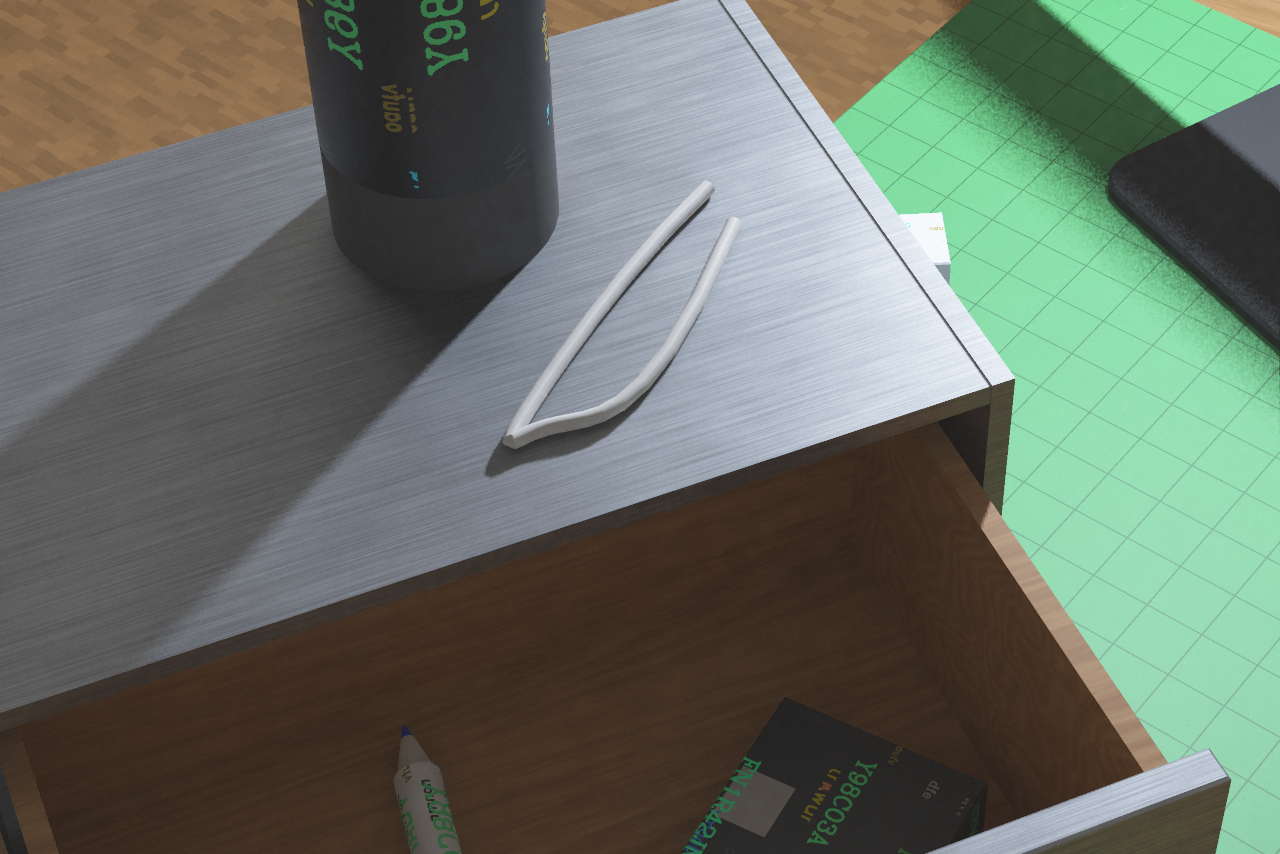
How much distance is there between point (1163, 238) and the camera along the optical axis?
151.3cm

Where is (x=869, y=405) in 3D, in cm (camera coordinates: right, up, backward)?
(7.1, 0.7, -84.8)

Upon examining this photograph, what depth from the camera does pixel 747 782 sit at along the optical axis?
890 mm

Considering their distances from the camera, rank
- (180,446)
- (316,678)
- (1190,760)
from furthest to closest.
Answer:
(316,678)
(180,446)
(1190,760)

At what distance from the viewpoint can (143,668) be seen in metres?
0.788

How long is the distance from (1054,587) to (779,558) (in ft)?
1.340

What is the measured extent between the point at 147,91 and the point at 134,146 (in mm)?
79

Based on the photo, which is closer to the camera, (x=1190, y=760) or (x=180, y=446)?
(x=1190, y=760)

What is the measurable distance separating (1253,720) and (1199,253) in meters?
0.310

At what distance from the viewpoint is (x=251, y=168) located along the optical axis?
0.933 metres

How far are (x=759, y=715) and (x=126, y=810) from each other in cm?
21.6

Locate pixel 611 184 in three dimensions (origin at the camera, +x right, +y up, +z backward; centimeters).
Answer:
(-1.0, 8.1, -92.2)

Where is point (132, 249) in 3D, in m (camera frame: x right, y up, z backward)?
(-0.167, 0.059, -0.907)

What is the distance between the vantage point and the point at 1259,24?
6.686 feet

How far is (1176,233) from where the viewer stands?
4.961 ft

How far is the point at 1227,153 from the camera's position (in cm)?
155.6

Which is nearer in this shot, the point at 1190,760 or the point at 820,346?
the point at 1190,760

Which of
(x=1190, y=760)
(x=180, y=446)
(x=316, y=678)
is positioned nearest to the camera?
(x=1190, y=760)

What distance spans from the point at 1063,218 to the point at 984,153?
2.70 inches

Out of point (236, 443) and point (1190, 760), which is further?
point (236, 443)

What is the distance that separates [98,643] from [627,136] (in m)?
0.265

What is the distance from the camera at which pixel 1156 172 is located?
1.547 m

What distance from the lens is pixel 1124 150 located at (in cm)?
157.5
